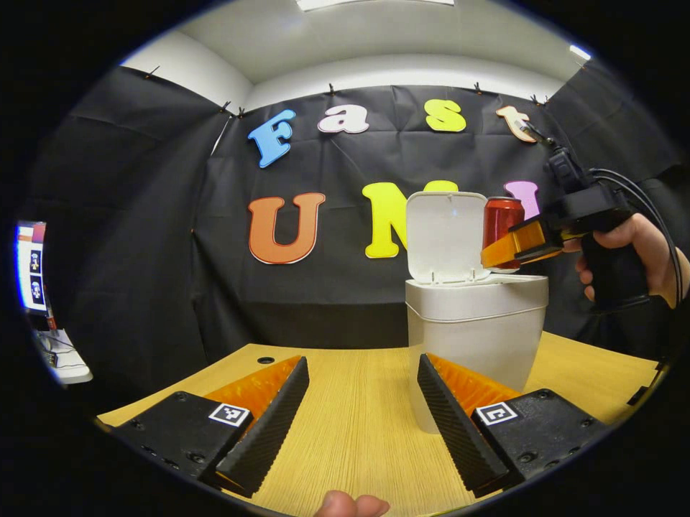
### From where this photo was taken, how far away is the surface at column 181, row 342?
~616 mm

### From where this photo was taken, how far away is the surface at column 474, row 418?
~58 mm

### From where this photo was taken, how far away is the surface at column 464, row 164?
~696 mm

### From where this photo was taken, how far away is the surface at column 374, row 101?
~774 mm

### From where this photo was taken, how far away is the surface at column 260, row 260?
~752 mm

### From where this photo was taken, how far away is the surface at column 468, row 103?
~699 mm

